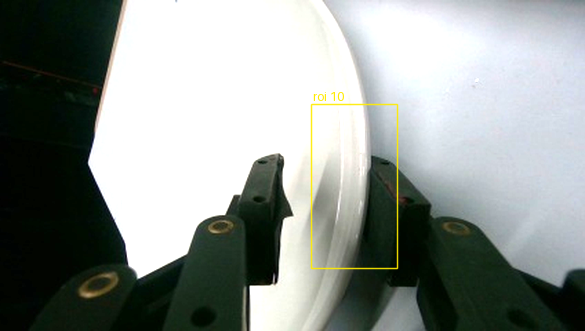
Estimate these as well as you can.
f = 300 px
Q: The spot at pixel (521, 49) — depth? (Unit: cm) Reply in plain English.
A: The distance from the camera to the spot at pixel (521, 49) is 8.0 centimetres.
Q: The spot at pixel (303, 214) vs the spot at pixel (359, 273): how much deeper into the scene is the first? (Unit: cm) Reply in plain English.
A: The extra depth of the spot at pixel (303, 214) over the spot at pixel (359, 273) is 2.2 centimetres.
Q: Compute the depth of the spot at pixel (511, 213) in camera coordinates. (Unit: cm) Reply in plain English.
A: The z-distance from the camera to the spot at pixel (511, 213) is 7.6 centimetres.
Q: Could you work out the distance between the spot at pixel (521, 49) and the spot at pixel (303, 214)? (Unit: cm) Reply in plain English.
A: The 3D distance between the spot at pixel (521, 49) and the spot at pixel (303, 214) comes to 8.4 centimetres.
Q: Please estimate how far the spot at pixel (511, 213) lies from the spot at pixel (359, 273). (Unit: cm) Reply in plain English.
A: In the real scene, the spot at pixel (511, 213) and the spot at pixel (359, 273) are separated by 4.4 centimetres, point to point.
